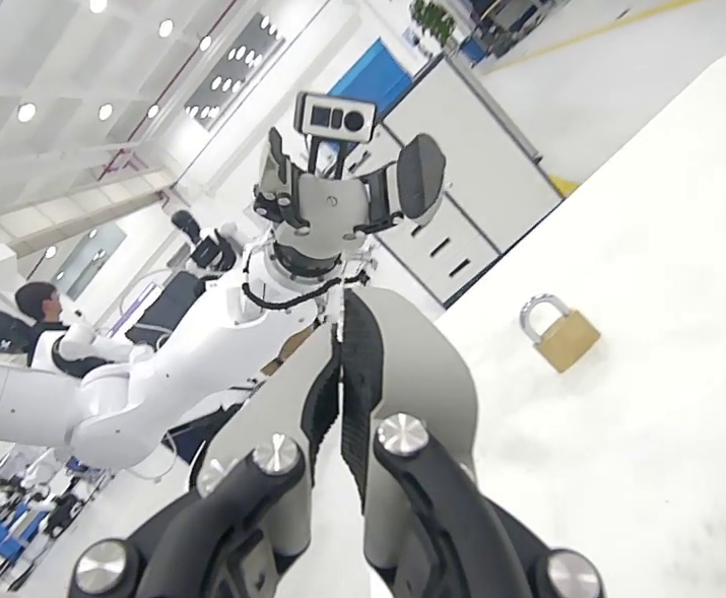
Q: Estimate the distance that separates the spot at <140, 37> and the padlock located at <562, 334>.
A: roughly 6.187 metres
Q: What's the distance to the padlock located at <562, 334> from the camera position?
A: roughly 0.395 metres
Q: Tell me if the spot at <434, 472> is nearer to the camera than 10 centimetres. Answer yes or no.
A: yes
